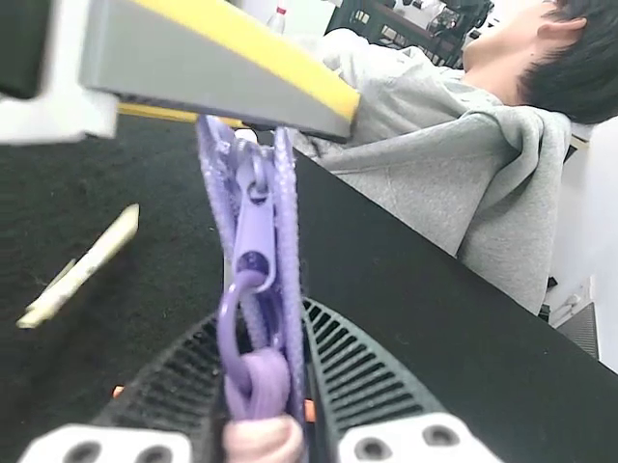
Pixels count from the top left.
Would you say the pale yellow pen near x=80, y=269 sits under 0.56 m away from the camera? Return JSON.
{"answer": true}

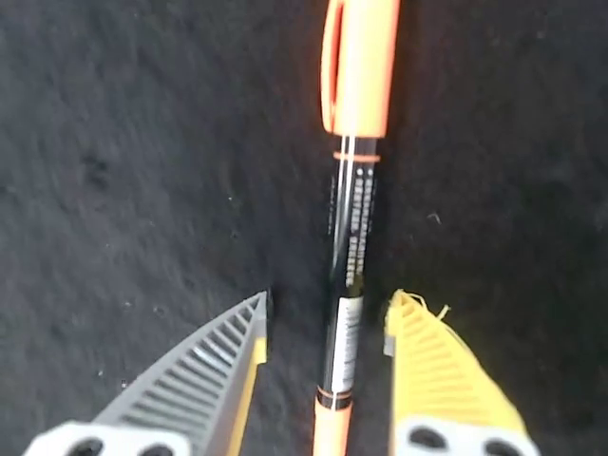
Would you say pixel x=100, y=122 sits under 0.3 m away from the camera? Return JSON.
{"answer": true}

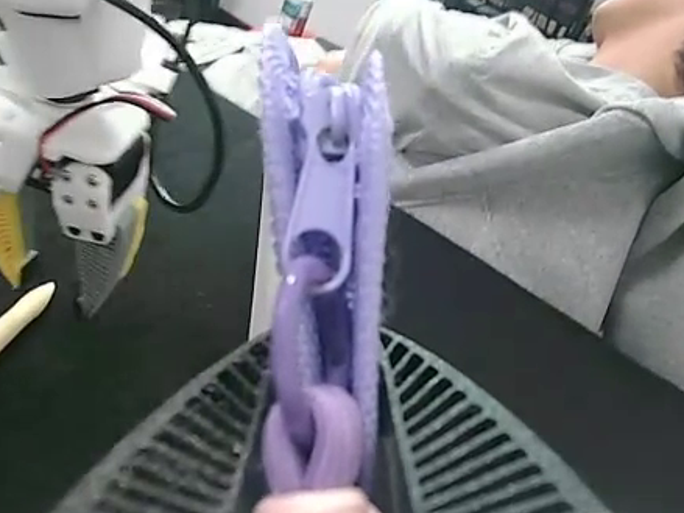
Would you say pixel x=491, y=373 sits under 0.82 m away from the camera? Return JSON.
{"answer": true}

